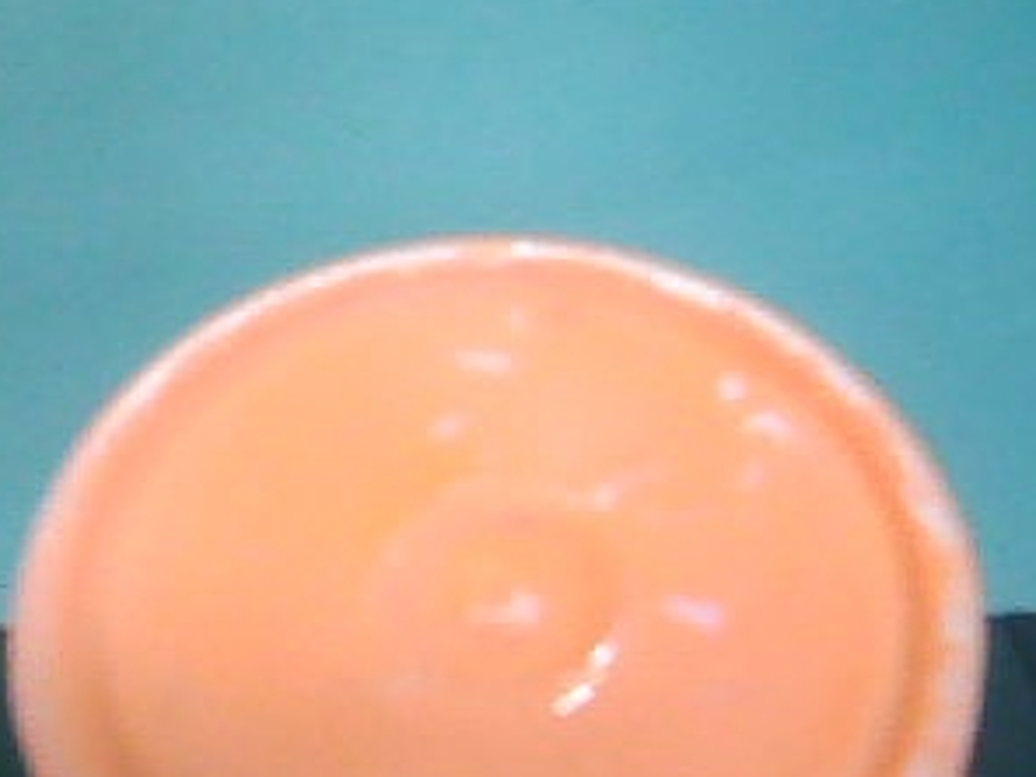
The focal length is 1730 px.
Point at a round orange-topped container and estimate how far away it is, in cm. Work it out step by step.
Pixel: (495, 530)
Edge pixels: (12, 696), (981, 696)
Apparent span = 981 − 12 = 969 px
True span ≈ 5.1 cm
Depth = focal length × true span ÷ apparent span = 1730 × 5.1 ÷ 969 = 9.1 cm
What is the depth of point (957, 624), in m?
0.092
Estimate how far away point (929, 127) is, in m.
1.750
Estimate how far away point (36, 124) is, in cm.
176.1
